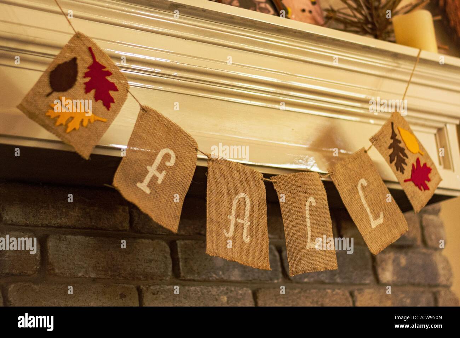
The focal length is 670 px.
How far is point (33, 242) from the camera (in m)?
0.990
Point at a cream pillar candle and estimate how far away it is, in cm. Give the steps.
Position in the image: (415, 30)
Endpoints: (395, 16), (437, 44)
Size in pixels = sqrt((437 - 395)^2 + (44 - 16)^2) = 50 px
Real size: about 8.8 cm
Distance from the camera = focal length * real size / size in pixels = 670 * 8.8 / 50 = 117.9 cm
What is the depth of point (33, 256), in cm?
98.3
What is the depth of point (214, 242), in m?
0.891
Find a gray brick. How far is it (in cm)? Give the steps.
Position in the image: (74, 299)
Endpoints: (7, 293), (137, 295)
Size in pixels = sqrt((137 - 7)^2 + (295 - 293)^2) = 130 px
Real size: about 19.0 cm
Distance from the camera = focal length * real size / size in pixels = 670 * 19.0 / 130 = 97.9 cm
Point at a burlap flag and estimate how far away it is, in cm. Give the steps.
Position in the image: (157, 167)
Endpoints: (155, 110), (159, 223)
Size in pixels = sqrt((159 - 155)^2 + (223 - 110)^2) = 113 px
Real size: about 14.8 cm
Distance from the camera = focal length * real size / size in pixels = 670 * 14.8 / 113 = 87.8 cm
